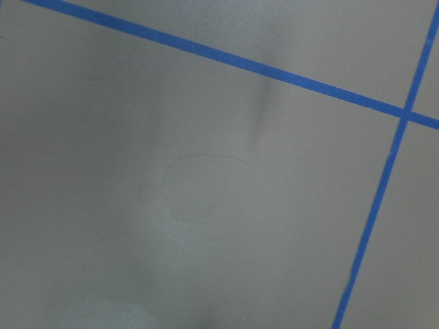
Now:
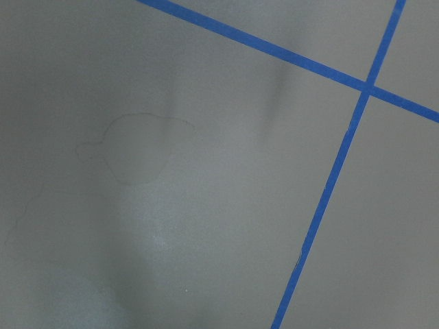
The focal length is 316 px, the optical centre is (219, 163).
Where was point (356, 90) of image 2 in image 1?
[395, 117]
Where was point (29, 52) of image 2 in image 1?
[93, 106]
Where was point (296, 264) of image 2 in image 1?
[347, 287]
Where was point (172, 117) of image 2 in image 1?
[225, 155]
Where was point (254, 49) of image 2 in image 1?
[297, 87]
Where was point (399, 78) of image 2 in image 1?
[435, 102]
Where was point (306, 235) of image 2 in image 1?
[355, 258]
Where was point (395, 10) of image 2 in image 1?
[427, 40]
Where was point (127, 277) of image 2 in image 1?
[188, 308]
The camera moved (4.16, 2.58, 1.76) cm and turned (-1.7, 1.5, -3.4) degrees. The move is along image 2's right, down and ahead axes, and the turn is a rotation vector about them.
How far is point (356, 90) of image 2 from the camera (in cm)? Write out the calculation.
Same point in image 1: (395, 117)
Lens distortion: small
With the camera's turn undone = (395, 117) rotated by (1.7, -1.5, 3.4) degrees = (388, 118)
Disparity in x = 388 − 356 = 32 px
Pixels from centre = 388 − 219 = 169 px
Depth = (focal length × move right − pixels from centre × move ahead) / disparity = (316 × 4.16 − 169 × 1.76) / 32 = (1314.56 − 297.44) / 32 = 1017.12 / 32 = 31.8 cm
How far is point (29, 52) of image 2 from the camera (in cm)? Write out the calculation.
Same point in image 1: (93, 106)
Lens distortion: small
With the camera's turn undone = (93, 106) rotated by (1.7, -1.5, 3.4) degrees = (86, 88)
Disparity in x = 86 − 29 = 57 px
Pixels from centre = 86 − 219 = -133 px
Depth = (focal length × move right − pixels from centre × move ahead) / disparity = (316 × 4.16 − (-133) × 1.76) / 57 = (1314.56 − (-234.08)) / 57 = 1548.64 / 57 = 27.2 cm
